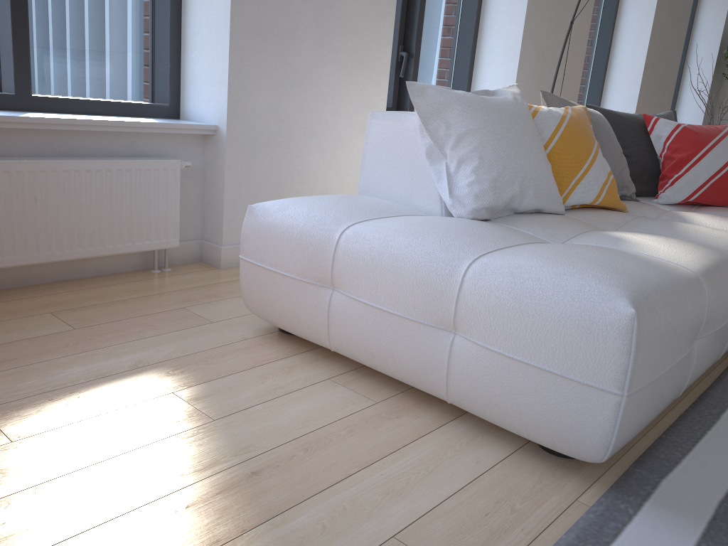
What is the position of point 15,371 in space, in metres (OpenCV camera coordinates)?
(-0.89, 0.25, 1.62)

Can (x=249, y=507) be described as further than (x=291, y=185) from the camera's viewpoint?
No

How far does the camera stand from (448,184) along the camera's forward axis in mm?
1998

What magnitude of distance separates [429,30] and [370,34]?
120 cm

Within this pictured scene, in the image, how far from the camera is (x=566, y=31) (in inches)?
178

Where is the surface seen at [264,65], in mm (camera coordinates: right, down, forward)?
(-419, -872, 2643)

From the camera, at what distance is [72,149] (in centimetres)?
229

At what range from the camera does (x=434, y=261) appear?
154cm

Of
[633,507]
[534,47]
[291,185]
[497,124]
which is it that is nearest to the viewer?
[633,507]

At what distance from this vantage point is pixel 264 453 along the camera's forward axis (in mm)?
1355

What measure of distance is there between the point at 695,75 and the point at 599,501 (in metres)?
7.70

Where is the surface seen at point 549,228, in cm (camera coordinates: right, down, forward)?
(57, -14, 195)

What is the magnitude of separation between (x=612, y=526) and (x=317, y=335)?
0.93 m

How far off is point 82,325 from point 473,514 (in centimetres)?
135

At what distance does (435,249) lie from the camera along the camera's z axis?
156 centimetres

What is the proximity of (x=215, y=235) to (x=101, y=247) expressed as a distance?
20.3 inches

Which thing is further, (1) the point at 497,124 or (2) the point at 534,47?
(2) the point at 534,47

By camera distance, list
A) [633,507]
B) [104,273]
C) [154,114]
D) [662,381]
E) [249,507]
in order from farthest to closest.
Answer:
[154,114] → [104,273] → [662,381] → [633,507] → [249,507]

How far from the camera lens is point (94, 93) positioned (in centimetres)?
261

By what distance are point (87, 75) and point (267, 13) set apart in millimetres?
779

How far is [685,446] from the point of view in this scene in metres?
1.53

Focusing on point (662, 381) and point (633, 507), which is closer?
point (633, 507)

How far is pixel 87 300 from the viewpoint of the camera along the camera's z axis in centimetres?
218
